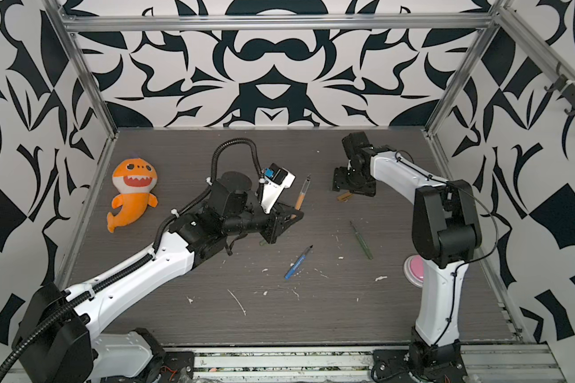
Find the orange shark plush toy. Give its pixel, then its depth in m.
(134, 179), 0.988 m
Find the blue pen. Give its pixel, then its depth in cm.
(298, 262), 91.1 cm
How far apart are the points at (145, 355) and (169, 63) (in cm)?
82.6
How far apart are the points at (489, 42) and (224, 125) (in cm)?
88.9
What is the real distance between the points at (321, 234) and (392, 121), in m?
0.579
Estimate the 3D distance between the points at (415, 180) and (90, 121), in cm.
103.7
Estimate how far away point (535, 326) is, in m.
0.819
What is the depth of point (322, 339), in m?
0.796
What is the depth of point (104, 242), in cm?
95.7
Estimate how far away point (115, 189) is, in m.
1.009
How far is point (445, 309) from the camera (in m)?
0.615
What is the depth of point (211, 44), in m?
1.035
